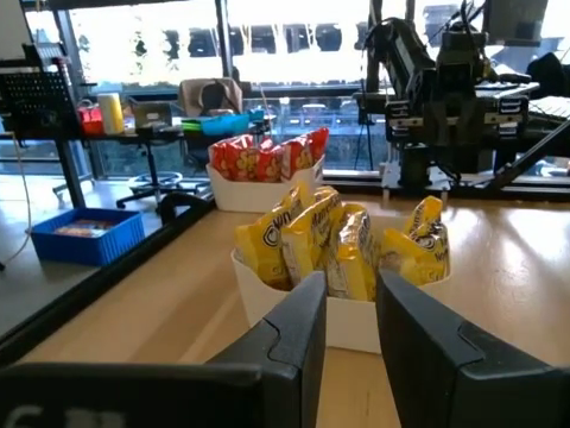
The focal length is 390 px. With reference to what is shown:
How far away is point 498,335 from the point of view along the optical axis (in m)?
0.34

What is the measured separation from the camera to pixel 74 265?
8.021 feet

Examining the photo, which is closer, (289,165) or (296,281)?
(296,281)

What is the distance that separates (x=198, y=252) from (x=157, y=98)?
3.38 metres

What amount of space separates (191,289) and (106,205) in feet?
9.92

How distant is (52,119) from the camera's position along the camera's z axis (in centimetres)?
216.6

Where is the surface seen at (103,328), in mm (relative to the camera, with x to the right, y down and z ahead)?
(-184, 117, 403)

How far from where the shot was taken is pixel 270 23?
3190mm

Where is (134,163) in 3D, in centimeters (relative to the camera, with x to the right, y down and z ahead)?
(-141.6, -47.8, 375.9)

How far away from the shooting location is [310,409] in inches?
2.72

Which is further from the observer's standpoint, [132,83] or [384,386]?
[132,83]

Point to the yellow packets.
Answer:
(340, 243)

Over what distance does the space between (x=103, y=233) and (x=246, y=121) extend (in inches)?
42.93

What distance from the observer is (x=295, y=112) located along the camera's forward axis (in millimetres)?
3373

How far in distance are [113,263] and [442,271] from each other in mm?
401

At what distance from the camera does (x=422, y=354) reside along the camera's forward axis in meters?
0.07

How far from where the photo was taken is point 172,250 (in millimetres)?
570

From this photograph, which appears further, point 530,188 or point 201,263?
point 530,188
